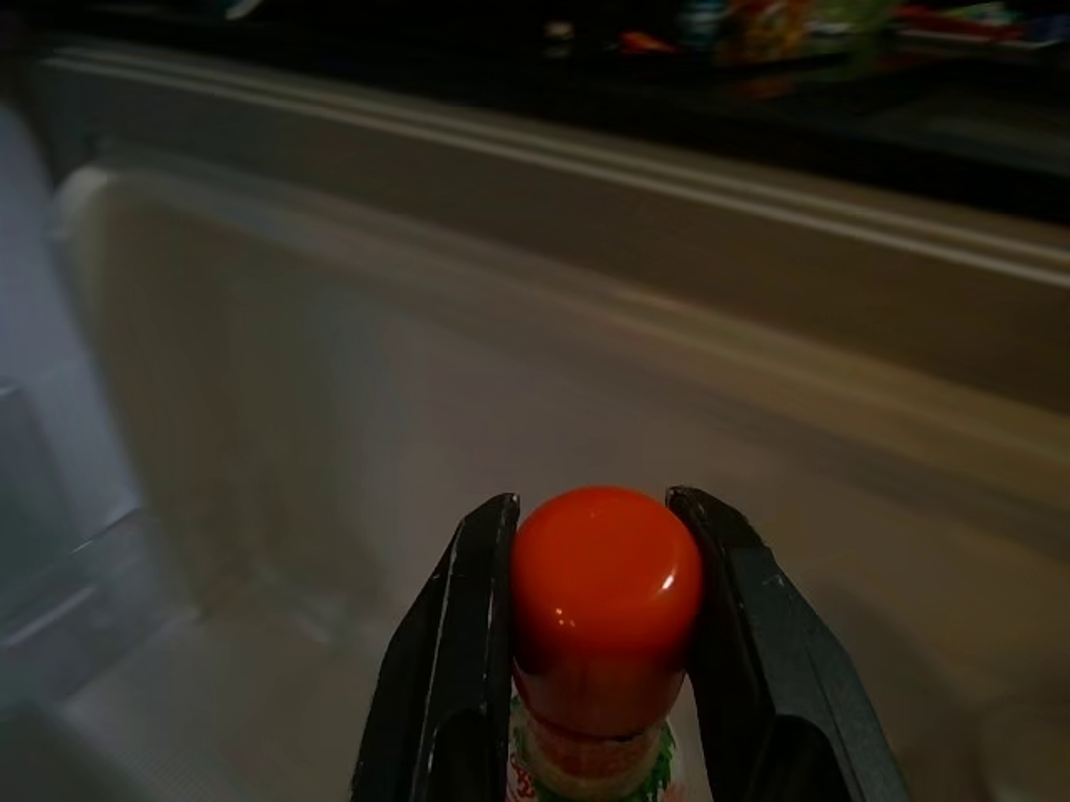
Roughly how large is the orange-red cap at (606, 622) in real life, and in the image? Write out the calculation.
Actual span ≈ 3.1 cm
Edges: (606, 488), (606, 736)
Span in the image = 736 − 488 = 248 px
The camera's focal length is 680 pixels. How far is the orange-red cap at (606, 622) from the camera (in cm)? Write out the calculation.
Distance = focal length × actual span / span in the image = 680 × 3.1 / 248 = 8.5 cm
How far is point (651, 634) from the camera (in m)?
0.08
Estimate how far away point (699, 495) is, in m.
0.09
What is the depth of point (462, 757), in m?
0.07
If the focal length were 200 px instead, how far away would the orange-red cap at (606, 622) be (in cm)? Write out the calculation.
Distance = focal length × actual span / span in the image = 200 × 3.1 / 248 = 2.5 cm
